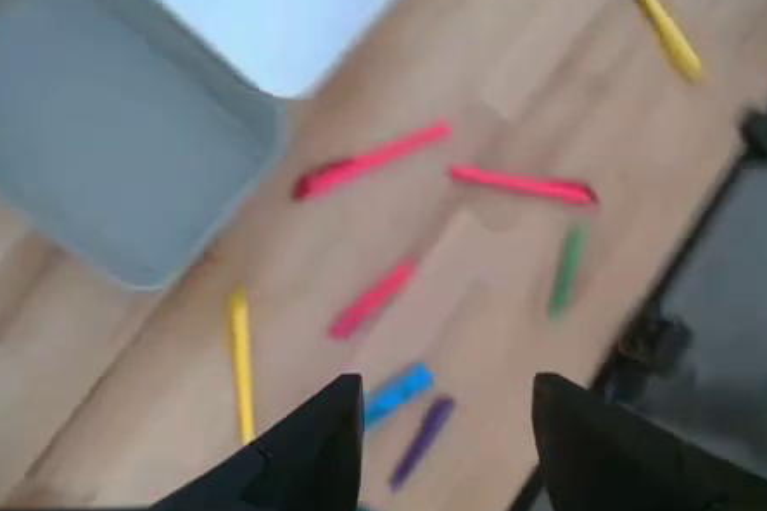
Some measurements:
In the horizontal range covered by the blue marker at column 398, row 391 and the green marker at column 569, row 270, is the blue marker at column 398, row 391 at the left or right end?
left

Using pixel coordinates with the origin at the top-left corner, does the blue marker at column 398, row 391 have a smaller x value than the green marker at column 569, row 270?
yes

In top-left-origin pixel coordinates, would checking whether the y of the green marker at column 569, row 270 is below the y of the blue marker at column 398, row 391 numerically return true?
yes

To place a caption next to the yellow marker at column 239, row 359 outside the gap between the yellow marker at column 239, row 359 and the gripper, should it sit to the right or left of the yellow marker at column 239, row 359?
left

